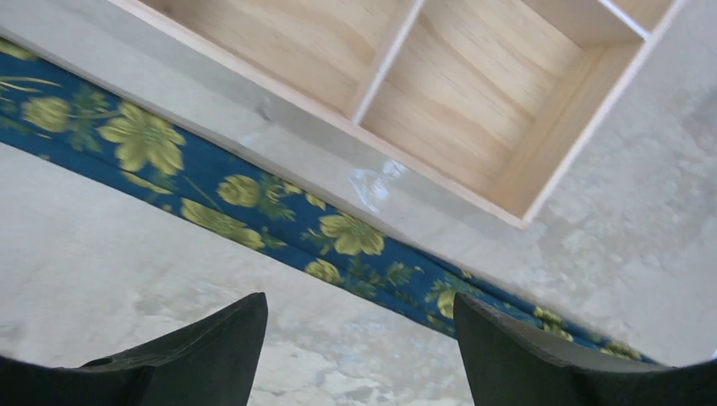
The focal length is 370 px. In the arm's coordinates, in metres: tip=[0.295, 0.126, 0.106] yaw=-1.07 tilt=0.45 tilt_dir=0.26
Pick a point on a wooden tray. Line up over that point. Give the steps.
Wooden tray: at (473, 85)
Where the gripper would land: (342, 225)
Offset right in the image: about 0.080 m
Offset up in the image: about 0.084 m
Image right, in the arm's axes = (cos(yaw), sin(yaw)) = (cos(-1.07), sin(-1.07)) = (0.480, -0.877)
Image up, in the arm's axes = (-sin(yaw), cos(yaw)) = (0.877, 0.480)
Move = offset right * image right + offset up * image up = 0.080 * (0.480, -0.877) + 0.084 * (0.877, 0.480) = (0.112, -0.030) m
New position = tip + move = (0.295, 0.126) + (0.112, -0.030) = (0.407, 0.096) m
Length of the move = sqrt(0.112^2 + (-0.030)^2) = 0.116 m
Lined up before moving (within 0.02 m)? 0.116 >= 0.02, so no
